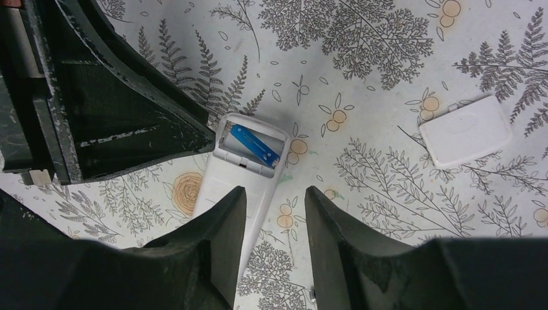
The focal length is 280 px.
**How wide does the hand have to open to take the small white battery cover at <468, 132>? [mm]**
roughly 34 mm

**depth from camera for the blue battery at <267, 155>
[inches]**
Roughly 7.9 in from the viewpoint.

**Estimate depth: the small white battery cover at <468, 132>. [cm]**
Roughly 18.0 cm from the viewpoint.

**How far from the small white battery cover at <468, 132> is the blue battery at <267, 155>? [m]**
Close to 0.134 m.

